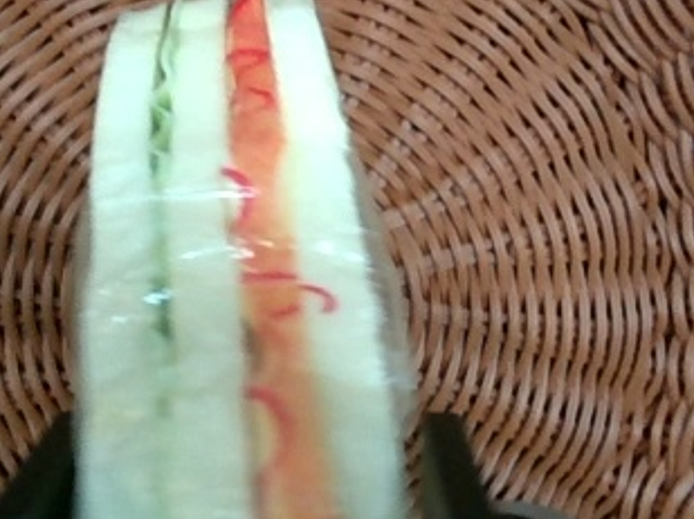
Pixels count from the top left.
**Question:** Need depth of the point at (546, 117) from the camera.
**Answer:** 22.2 cm

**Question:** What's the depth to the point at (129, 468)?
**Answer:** 13.3 cm

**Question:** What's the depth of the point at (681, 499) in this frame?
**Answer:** 22.8 cm

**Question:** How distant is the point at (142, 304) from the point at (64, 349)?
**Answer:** 9.4 cm

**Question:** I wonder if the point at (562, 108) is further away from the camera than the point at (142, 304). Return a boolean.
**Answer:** true

